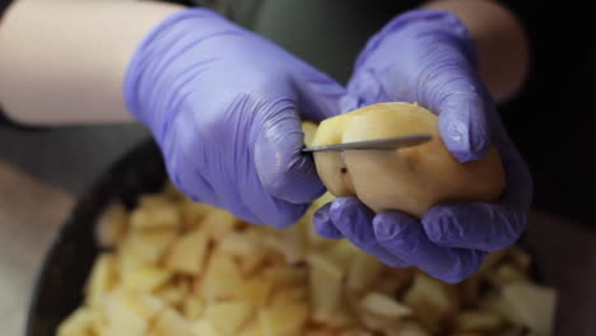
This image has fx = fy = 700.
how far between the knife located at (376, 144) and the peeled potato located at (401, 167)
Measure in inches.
1.2

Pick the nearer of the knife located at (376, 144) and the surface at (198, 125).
knife located at (376, 144)

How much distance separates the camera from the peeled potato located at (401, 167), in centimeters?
34.5

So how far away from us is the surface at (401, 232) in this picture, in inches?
14.0

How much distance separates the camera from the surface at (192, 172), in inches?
17.7

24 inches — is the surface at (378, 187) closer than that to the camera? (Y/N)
Y.

